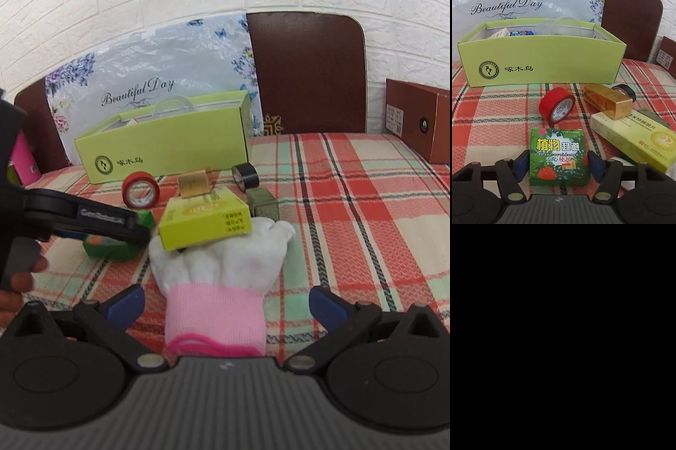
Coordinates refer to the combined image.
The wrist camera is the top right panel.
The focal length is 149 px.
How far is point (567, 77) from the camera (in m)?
0.254
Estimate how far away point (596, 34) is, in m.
0.312
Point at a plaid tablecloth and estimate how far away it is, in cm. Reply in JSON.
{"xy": [461, 126], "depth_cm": 17.8}
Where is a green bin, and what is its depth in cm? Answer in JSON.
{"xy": [541, 62], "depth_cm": 22.3}
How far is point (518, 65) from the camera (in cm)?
22.0
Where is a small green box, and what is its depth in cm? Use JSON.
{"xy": [559, 158], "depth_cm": 13.3}
